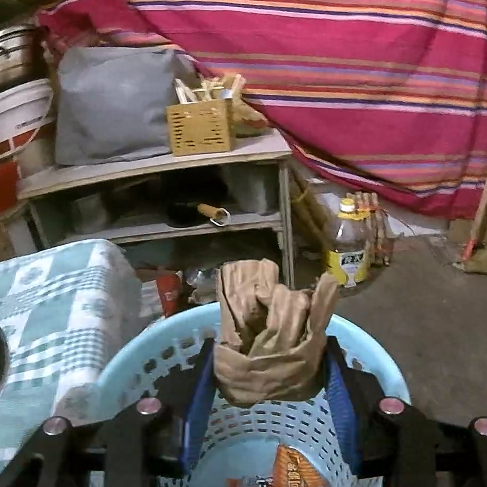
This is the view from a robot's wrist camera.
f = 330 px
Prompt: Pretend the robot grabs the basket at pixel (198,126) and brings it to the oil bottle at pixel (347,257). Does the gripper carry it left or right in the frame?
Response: right

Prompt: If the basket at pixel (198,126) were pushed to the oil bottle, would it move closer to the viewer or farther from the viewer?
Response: farther

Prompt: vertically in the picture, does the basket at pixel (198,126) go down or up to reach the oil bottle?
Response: down

